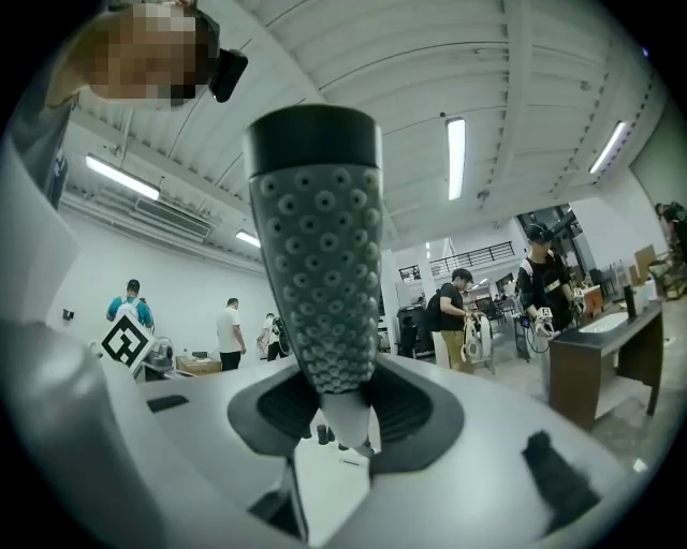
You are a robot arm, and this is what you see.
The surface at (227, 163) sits 143 centimeters from the camera.
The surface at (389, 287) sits 386 centimeters from the camera.
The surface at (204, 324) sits 254 centimeters from the camera.
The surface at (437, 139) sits 142 centimeters from the camera.
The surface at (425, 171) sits 188 centimeters from the camera.
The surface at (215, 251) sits 261 centimeters from the camera.
